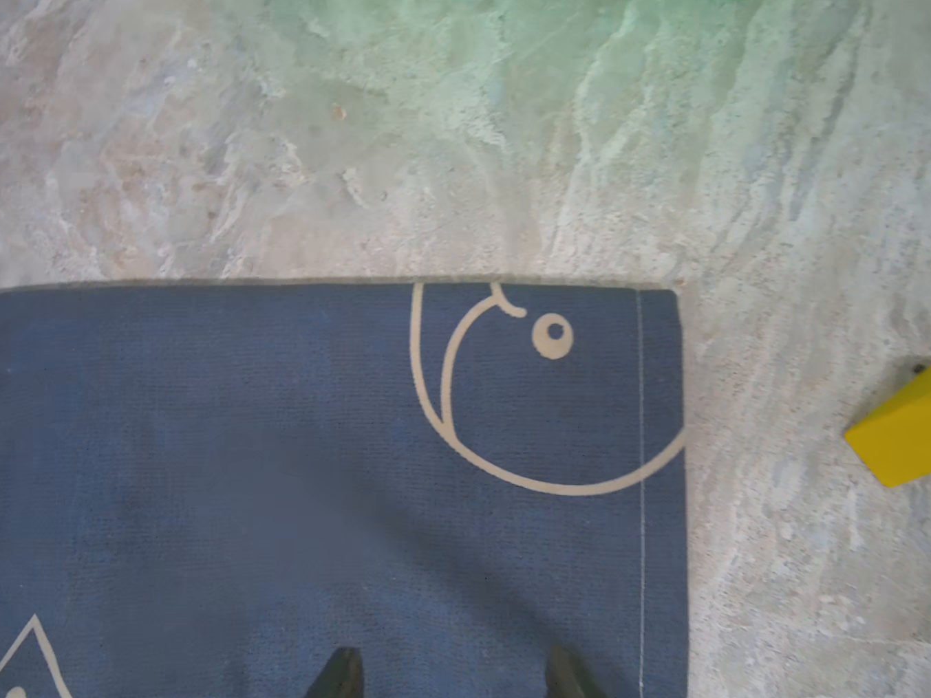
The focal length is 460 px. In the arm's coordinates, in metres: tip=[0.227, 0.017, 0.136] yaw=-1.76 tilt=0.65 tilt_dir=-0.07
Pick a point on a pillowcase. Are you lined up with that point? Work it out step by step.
Pillowcase: pixel (242, 466)
Going straight down, the gripper lands at: (482, 559)
Offset right in the picture ≈ -0.120 m
Offset up in the picture ≈ 0.039 m
Picture right, in the arm's axes = (cos(yaw), sin(yaw)) = (cos(-1.76), sin(-1.76)) = (-0.188, -0.982)
Picture up, in the arm's axes = (-sin(yaw), cos(yaw)) = (0.982, -0.188)
Move = offset right × picture right + offset up × picture up = -0.120 × (-0.188, -0.982) + 0.039 × (0.982, -0.188) = (0.061, 0.111) m
Goal = tip + move = (0.227, 0.017) + (0.061, 0.111) = (0.288, 0.128) m
Length of the move = √(0.061² + 0.111²) = 0.127 m
Lined up (within 0.02 m)? 0.127 ≥ 0.02, so no
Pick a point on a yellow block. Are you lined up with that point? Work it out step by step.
Yellow block: pixel (925, 423)
Going straight down, the gripper lands at: (482, 559)
Offset right in the picture ≈ 0.187 m
Offset up in the picture ≈ 0.058 m
Picture right, in the arm's axes = (cos(yaw), sin(yaw)) = (cos(-1.76), sin(-1.76)) = (-0.188, -0.982)
Picture up, in the arm's axes = (-sin(yaw), cos(yaw)) = (0.982, -0.188)
Move = offset right × picture right + offset up × picture up = 0.187 × (-0.188, -0.982) + 0.058 × (0.982, -0.188) = (0.022, -0.195) m
Goal = tip + move = (0.227, 0.017) + (0.022, -0.195) = (0.249, -0.178) m
Length of the move = √(0.022² + (-0.195)²) = 0.196 m
Lined up (within 0.02 m)? 0.196 ≥ 0.02, so no
